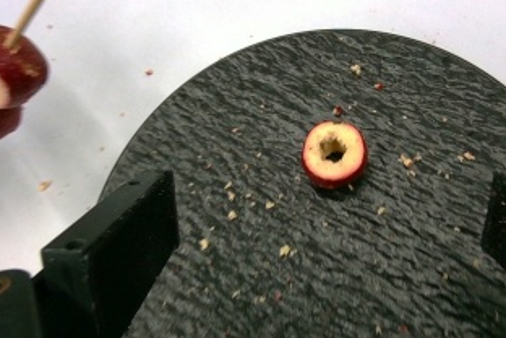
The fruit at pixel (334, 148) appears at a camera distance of 15.6 cm.
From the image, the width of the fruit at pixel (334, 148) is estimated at 2.8 cm.
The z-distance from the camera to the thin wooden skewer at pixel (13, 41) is 12.8 cm.
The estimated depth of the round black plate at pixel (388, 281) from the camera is 14.4 cm.
